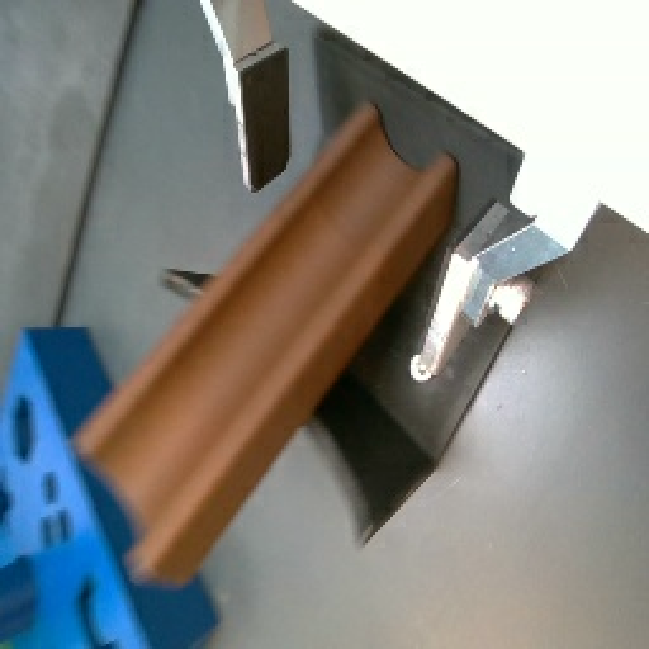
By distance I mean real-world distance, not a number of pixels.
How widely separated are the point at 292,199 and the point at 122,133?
0.783ft

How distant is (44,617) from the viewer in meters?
0.297

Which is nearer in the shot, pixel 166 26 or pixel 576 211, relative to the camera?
pixel 576 211

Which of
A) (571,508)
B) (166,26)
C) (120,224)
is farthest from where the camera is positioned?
(120,224)

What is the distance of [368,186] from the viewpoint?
17.2cm

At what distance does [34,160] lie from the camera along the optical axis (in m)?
0.328

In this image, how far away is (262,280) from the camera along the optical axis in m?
0.155

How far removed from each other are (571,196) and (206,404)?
121 millimetres

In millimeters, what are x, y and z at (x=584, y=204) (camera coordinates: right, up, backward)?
(56, 19, -82)

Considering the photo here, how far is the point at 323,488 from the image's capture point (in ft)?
0.722

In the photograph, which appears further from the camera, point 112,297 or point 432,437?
point 112,297

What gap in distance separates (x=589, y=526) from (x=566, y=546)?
11 millimetres

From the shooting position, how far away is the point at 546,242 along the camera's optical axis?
0.092m

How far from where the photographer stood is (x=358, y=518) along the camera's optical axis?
0.422 feet

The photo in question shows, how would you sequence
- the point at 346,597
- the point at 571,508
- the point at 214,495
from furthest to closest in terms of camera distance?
the point at 346,597
the point at 571,508
the point at 214,495

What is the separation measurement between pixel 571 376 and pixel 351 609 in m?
0.140

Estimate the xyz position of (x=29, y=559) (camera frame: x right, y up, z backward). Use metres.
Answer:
(-0.227, -0.137, -0.311)

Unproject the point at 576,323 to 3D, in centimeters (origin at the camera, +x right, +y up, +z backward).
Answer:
(10.2, 0.1, -15.5)

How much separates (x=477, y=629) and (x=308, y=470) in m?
0.100

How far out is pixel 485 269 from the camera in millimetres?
106

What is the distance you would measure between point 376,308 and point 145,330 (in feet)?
0.723

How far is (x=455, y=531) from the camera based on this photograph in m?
0.181

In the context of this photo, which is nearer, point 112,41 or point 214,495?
point 214,495
